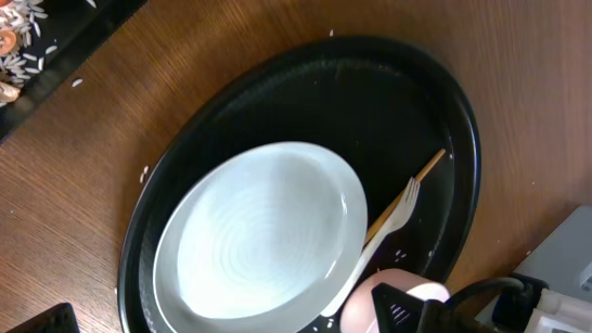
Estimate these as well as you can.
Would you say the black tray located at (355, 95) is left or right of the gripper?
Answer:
My answer: right.
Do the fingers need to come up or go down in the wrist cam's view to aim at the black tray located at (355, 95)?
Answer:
Up, in its own frame.
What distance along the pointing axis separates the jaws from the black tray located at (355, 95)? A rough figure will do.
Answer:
The black tray located at (355, 95) is 21cm ahead.
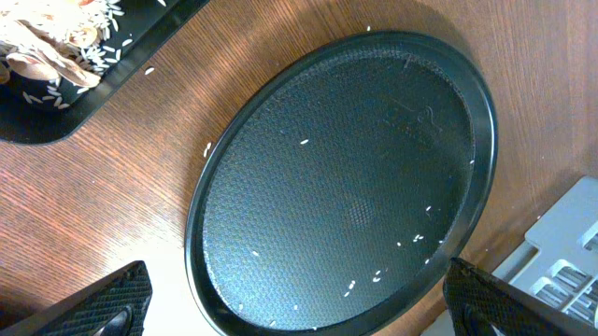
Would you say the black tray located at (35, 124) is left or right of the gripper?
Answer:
My answer: left.
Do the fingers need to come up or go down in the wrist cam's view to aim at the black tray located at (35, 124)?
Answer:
Up, in its own frame.
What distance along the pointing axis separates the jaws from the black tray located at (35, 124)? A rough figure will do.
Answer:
The black tray located at (35, 124) is 9cm ahead.
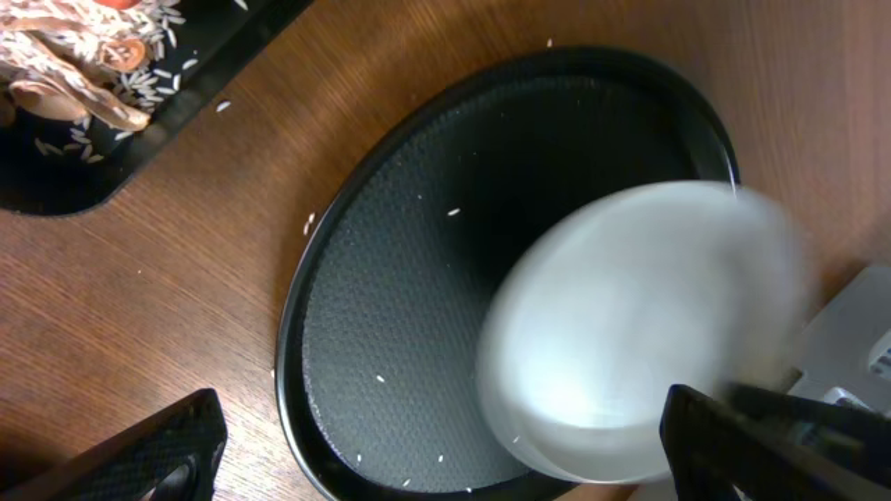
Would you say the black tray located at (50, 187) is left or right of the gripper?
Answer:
My answer: left.
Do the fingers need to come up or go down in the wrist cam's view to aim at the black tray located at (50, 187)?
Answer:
Up, in its own frame.
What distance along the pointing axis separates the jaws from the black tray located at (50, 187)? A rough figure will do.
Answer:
The black tray located at (50, 187) is 9cm ahead.
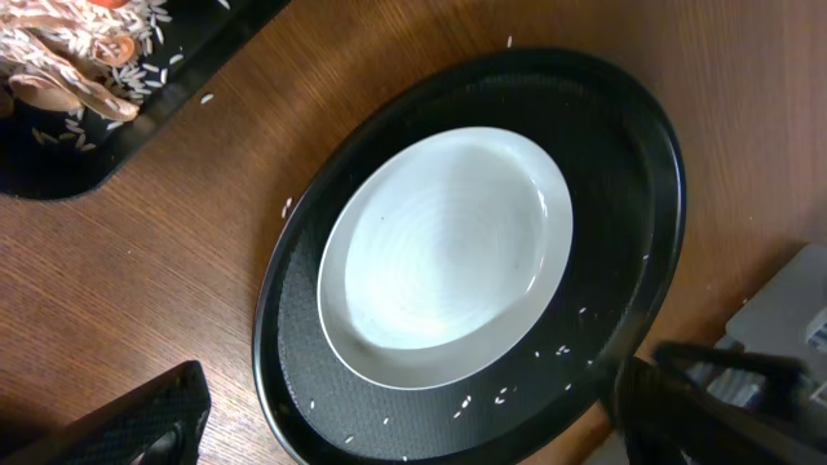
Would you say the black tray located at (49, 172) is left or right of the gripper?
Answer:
My answer: left.
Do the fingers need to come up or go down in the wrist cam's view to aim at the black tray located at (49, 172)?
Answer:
Up, in its own frame.
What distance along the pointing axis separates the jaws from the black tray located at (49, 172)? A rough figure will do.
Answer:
The black tray located at (49, 172) is 9cm ahead.
